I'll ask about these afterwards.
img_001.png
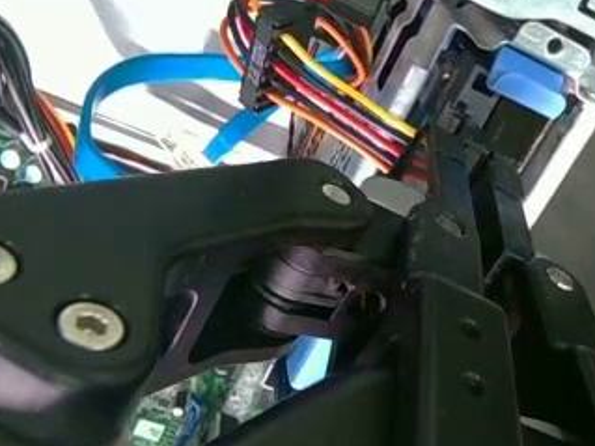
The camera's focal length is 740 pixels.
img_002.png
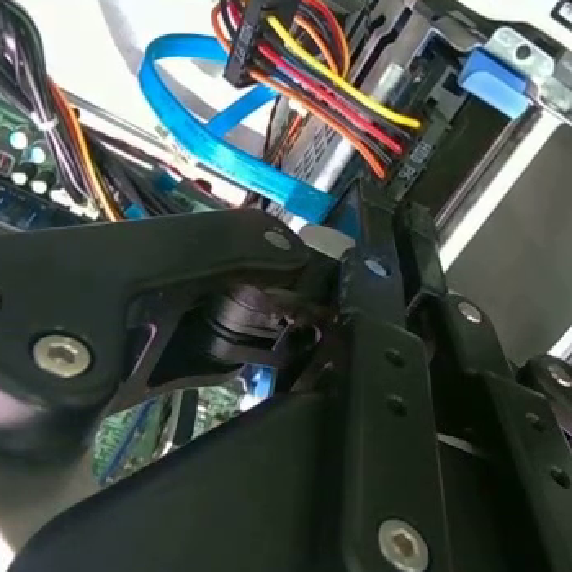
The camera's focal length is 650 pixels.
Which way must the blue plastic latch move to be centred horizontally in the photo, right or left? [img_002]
left
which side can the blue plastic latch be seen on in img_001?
right
